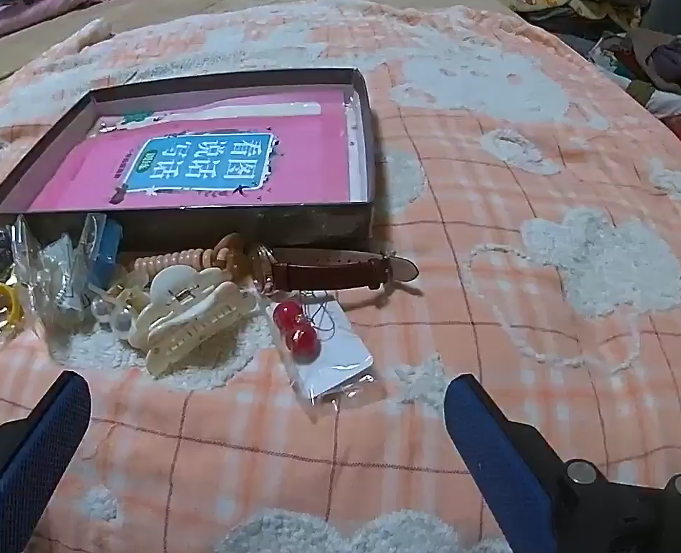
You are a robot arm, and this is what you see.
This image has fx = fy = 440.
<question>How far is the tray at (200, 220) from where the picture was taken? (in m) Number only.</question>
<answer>0.26</answer>
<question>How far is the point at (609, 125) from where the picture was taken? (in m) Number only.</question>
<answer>0.40</answer>
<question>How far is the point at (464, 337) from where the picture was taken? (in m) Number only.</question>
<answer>0.24</answer>
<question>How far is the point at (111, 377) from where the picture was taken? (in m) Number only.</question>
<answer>0.22</answer>
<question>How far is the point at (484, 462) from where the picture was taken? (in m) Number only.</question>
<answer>0.09</answer>
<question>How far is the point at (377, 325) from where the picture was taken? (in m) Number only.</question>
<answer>0.25</answer>
